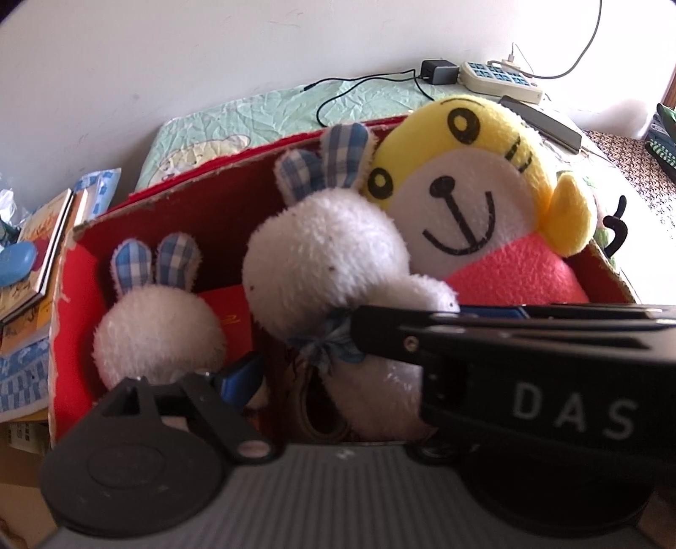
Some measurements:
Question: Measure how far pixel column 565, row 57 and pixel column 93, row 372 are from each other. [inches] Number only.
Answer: 39.2

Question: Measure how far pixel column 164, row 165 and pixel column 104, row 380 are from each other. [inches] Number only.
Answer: 14.3

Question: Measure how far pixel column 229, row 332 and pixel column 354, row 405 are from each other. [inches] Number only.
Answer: 4.3

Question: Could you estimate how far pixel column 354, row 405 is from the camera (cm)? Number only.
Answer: 12.1

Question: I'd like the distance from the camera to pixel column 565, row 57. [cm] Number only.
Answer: 49.5

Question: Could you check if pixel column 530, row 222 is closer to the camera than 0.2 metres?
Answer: yes

